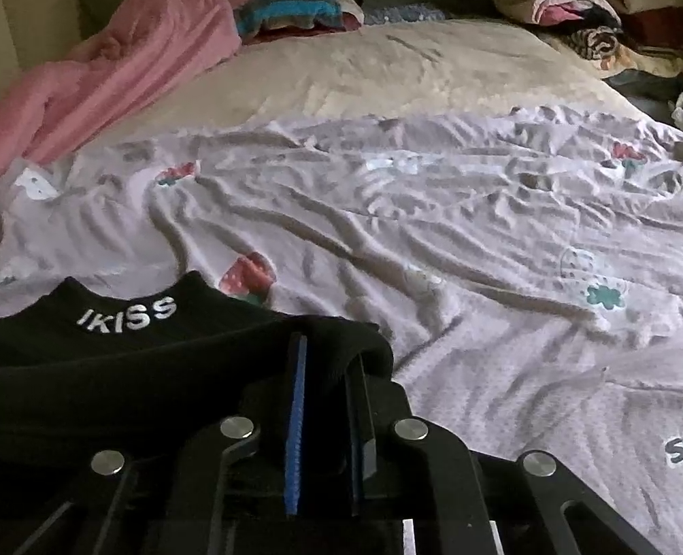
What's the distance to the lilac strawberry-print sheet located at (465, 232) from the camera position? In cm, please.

It's about 35.4cm away.

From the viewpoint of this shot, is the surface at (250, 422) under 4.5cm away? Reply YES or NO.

NO

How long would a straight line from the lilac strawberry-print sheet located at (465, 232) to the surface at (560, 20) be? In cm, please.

Best guess: 128.2cm.

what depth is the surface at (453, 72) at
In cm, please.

79.5cm from the camera.

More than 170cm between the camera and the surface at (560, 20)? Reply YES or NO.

NO

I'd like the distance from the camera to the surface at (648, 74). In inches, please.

Its depth is about 41.2in.

